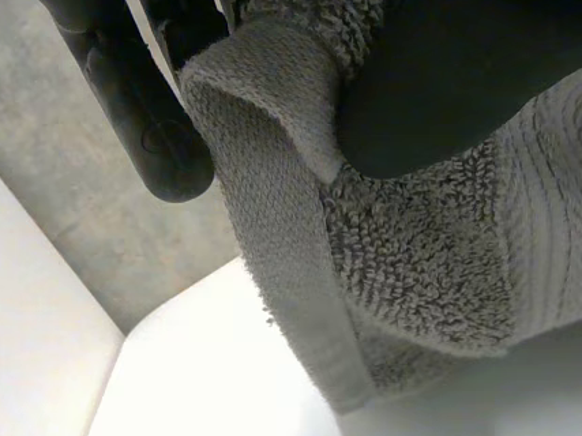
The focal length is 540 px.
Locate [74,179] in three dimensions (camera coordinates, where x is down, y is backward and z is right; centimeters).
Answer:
(-4.5, -62.2, -24.6)

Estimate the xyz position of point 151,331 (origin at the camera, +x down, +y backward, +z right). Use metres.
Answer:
(0.126, -0.611, -0.154)

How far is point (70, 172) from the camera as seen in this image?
0.620 meters

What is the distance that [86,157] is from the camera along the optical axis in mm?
618

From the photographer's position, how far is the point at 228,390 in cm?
40.8

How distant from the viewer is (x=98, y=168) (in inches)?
24.53

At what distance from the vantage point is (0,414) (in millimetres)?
407

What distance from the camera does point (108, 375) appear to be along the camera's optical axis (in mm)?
565

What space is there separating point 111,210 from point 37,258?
0.318 feet

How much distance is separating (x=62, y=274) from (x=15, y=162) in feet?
0.445

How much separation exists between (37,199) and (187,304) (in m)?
0.208

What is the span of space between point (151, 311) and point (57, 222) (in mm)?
151

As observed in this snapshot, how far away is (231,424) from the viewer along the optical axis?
0.367 m

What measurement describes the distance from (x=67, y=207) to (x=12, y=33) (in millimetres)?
197

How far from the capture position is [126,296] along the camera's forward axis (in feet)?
2.171

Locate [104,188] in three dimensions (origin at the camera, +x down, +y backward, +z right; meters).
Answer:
(-0.035, -0.629, -0.215)

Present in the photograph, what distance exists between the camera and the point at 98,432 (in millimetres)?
472

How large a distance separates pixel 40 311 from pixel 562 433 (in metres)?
0.469
